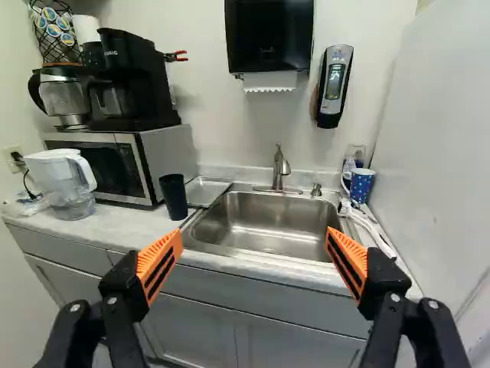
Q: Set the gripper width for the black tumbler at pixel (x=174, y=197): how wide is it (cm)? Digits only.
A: 7.1
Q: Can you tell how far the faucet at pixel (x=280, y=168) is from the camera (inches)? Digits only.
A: 34.7
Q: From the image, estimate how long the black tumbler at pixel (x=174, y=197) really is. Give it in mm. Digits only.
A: 183
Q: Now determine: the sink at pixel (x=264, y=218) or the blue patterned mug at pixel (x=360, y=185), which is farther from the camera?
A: sink
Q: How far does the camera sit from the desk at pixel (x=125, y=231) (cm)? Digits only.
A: 66.1
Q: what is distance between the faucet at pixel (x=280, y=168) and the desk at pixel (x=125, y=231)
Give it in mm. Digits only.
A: 685
